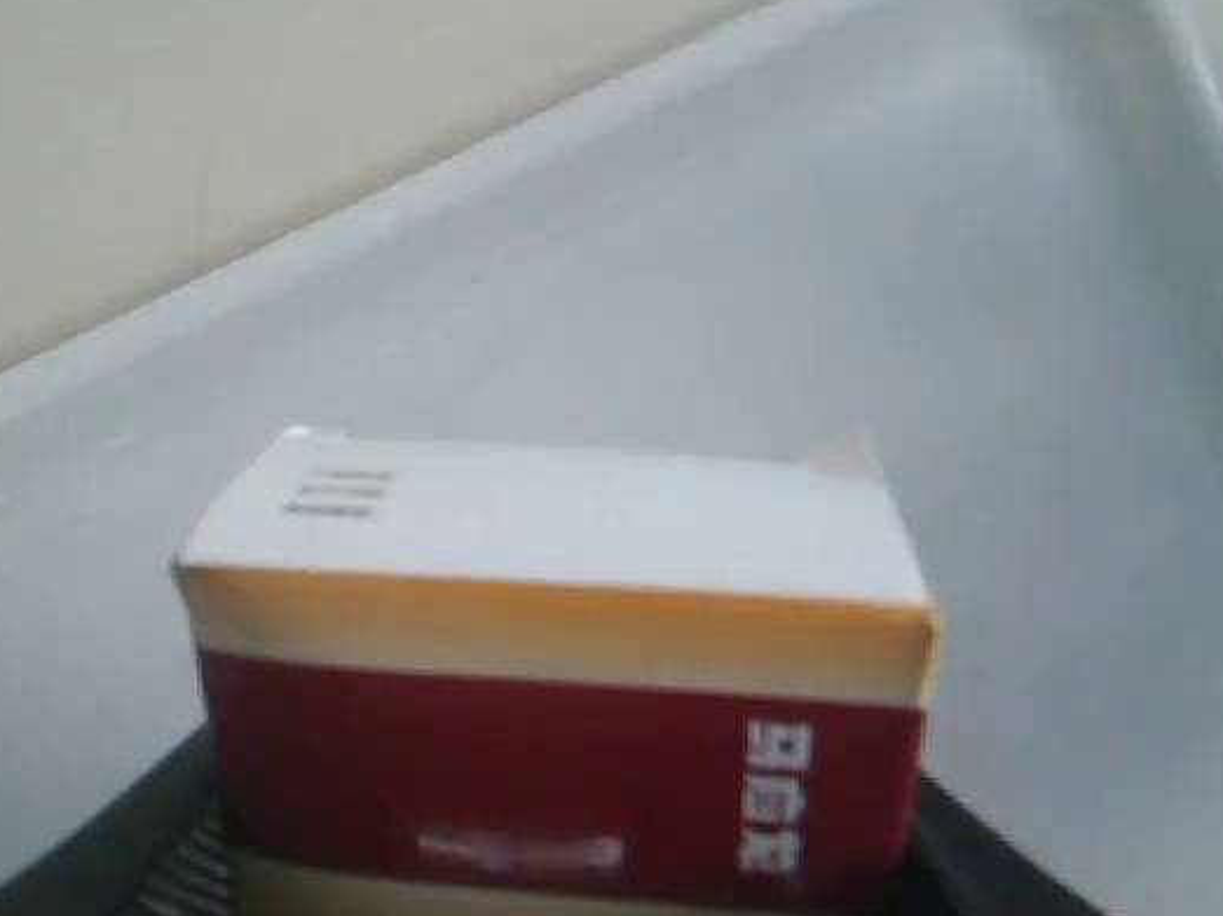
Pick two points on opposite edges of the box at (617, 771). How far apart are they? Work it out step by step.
Actual size: about 5.3 cm
Opposite edges: (220, 765), (918, 777)
Size in the image = sqrt((918 - 220)^2 + (777 - 765)^2) = 698 px
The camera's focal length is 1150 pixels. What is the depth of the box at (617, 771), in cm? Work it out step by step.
Distance = focal length * actual size / size in the image = 1150 * 5.3 / 698 = 8.7 cm
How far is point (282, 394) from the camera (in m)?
0.187
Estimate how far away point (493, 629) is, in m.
0.083
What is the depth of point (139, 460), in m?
0.185
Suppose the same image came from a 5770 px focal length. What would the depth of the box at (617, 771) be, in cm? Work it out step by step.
Distance = focal length * actual size / size in the image = 5770 * 5.3 / 698 = 43.8 cm
